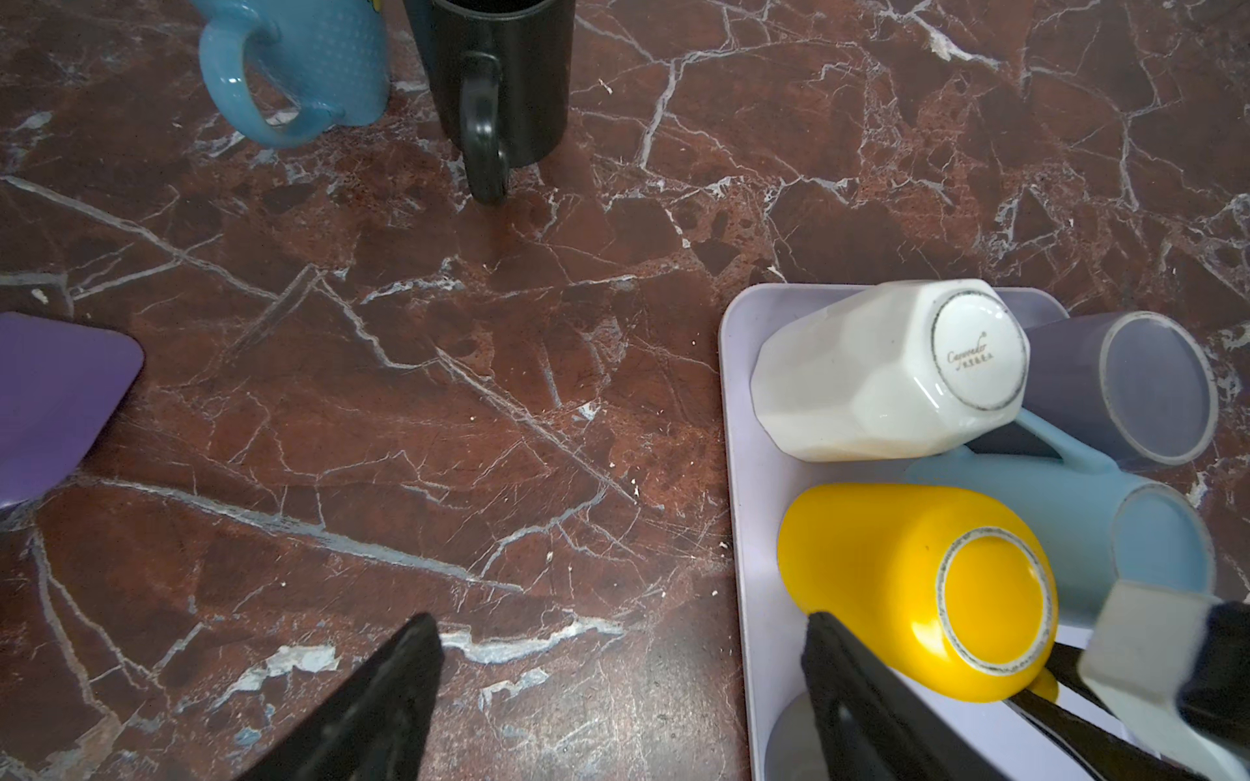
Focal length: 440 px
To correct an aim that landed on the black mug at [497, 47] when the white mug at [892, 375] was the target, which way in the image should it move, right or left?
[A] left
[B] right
[B]
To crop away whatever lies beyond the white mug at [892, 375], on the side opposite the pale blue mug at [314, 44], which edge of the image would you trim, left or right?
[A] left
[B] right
[B]
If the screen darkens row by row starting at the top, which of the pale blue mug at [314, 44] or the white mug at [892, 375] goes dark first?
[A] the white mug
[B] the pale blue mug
[B]
